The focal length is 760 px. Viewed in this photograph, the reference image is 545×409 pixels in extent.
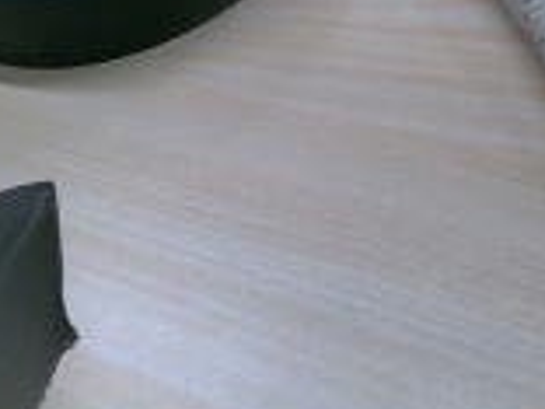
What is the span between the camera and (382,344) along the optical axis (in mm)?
161

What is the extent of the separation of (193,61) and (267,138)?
39 mm

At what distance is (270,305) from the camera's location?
0.563ft

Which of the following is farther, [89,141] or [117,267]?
[89,141]

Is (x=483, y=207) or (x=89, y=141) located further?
(x=89, y=141)

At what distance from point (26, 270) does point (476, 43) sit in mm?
148

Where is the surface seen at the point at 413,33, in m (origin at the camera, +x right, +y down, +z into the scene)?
(0.039, -0.047, 0.207)

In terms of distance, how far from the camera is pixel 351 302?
0.550 ft

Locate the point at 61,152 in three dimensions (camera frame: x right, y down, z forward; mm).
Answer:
(-60, -15, 212)

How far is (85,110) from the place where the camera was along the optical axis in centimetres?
22.0

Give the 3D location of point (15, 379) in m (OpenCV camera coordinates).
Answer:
(-0.029, 0.020, 0.086)

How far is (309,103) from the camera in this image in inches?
7.95

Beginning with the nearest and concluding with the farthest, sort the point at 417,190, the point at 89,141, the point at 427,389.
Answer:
the point at 427,389 < the point at 417,190 < the point at 89,141

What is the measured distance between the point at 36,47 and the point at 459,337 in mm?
148

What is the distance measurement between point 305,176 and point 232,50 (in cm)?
5.2

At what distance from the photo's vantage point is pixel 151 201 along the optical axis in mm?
196

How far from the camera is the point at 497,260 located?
16.5 cm

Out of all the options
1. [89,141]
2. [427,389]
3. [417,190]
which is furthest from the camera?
[89,141]

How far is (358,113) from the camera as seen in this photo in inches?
7.72

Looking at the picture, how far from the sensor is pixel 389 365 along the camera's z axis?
0.519ft

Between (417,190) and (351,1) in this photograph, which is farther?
(351,1)

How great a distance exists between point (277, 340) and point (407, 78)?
0.078 meters

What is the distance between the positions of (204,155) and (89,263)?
41 millimetres
